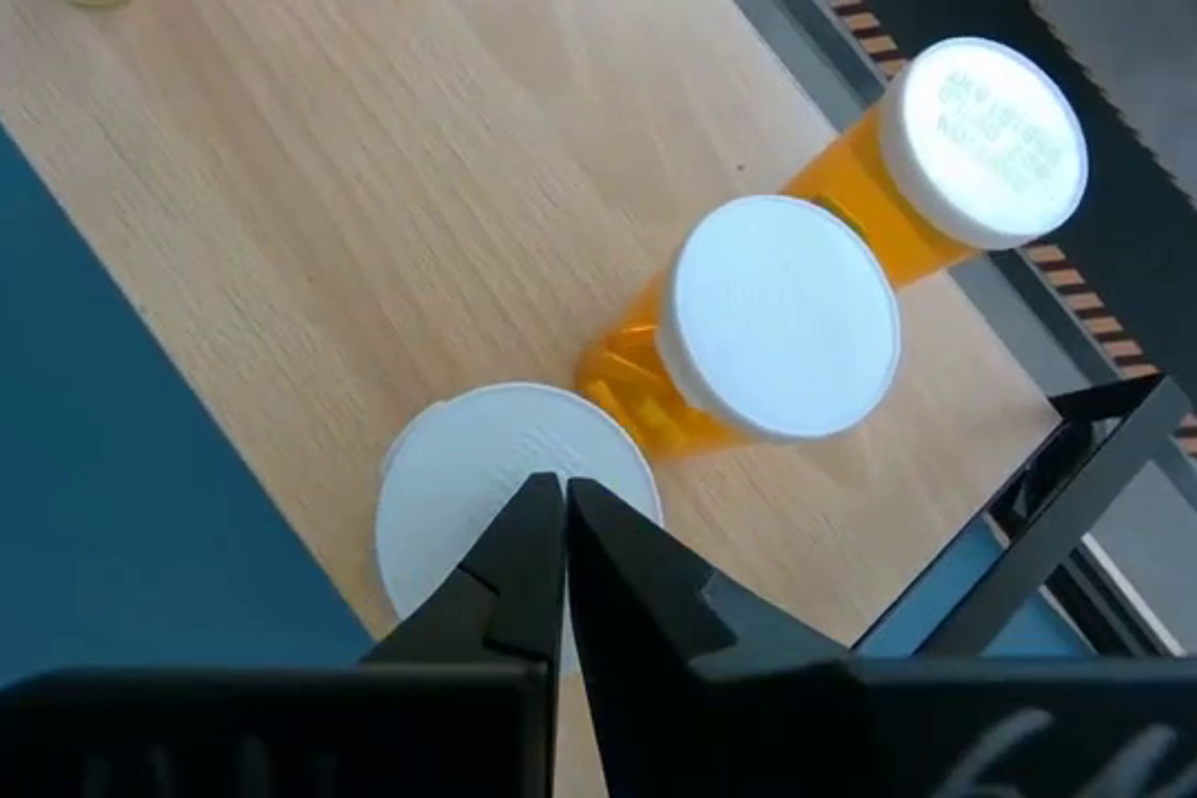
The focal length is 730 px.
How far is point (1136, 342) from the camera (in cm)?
159.8
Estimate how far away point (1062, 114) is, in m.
0.149
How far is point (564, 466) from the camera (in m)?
0.113
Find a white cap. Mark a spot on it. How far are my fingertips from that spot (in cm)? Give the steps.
Where the fingertips would meet: at (578, 521), depth ~ 10.9 cm
White cap: at (983, 134), depth ~ 14.4 cm
Ahead = object depth - fingertip depth = 14.4 - 10.9 = 3.5 cm
Right of the fingertips ~ 8.5 cm
Down from the fingertips ~ -7.2 cm
Straight-line distance = sqrt(ahead**2 + right**2 + down**2) = sqrt(3.5**2 + 8.5**2 + (-7.2)**2) = 11.7 cm
